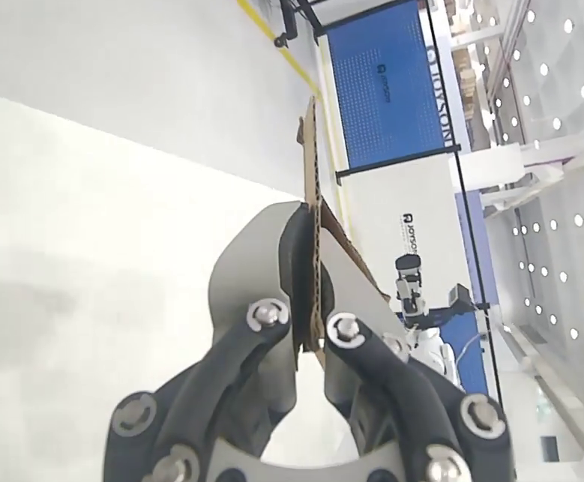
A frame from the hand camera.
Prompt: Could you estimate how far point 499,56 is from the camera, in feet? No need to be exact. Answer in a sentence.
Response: From where the picture was taken, point 499,56 is about 16 ft away.

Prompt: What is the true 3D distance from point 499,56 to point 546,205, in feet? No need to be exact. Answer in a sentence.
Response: Point 499,56 and point 546,205 sit about 9 ft from each other.

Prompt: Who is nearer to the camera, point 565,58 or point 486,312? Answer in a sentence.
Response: Weighing point 565,58 against point 486,312 for camera distance, the nearer is point 486,312.

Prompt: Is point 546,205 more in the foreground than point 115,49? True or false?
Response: false

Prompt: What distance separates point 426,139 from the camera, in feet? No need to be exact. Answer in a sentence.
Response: The photo places point 426,139 at a depth of 11 ft.

